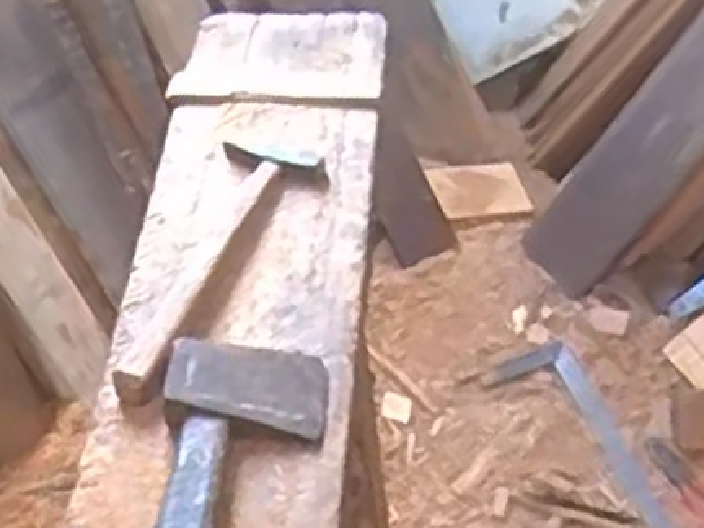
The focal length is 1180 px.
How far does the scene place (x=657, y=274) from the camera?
5.318ft

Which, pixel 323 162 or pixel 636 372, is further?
pixel 636 372

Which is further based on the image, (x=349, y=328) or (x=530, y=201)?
(x=530, y=201)

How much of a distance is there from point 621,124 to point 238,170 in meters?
0.704

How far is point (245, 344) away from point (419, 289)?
0.763 metres

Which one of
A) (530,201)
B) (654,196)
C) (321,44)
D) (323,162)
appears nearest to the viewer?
(323,162)

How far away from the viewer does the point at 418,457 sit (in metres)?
1.471

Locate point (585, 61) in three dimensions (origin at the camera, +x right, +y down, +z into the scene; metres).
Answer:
(0.350, -0.304, 1.795)

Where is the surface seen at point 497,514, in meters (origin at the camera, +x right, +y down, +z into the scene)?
(0.176, 0.303, 1.426)

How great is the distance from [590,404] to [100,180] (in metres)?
0.681

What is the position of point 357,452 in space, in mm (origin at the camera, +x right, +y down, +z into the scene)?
(5, 161, 1007)

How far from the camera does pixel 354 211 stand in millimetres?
980

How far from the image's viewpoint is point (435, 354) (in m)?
1.584

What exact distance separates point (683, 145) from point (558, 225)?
19.7cm

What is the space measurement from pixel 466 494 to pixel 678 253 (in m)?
0.463

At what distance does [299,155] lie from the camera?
0.996m

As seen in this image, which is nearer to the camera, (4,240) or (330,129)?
(330,129)

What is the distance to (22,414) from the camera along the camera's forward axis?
1330mm

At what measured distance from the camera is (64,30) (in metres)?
1.364

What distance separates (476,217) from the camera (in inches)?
66.47

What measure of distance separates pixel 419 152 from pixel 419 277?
0.191 m

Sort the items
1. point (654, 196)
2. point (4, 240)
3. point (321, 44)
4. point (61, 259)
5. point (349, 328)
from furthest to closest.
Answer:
point (654, 196) → point (61, 259) → point (4, 240) → point (321, 44) → point (349, 328)

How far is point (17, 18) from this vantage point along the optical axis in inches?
52.94
